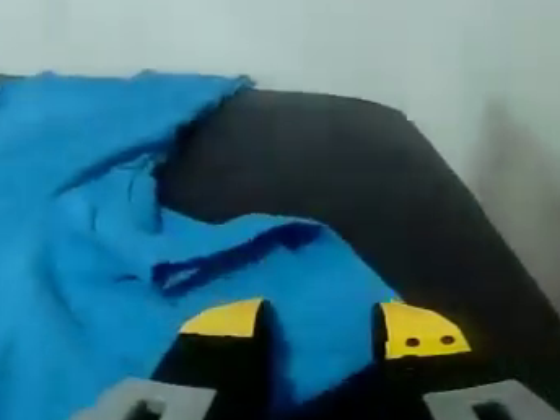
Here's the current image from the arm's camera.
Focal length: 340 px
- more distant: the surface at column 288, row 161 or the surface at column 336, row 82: surface at column 336, row 82
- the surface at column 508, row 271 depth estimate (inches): 6.0
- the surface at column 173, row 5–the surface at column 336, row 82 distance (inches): 13.0
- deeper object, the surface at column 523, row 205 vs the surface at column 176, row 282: surface at column 523, row 205
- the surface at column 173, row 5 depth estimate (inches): 20.5
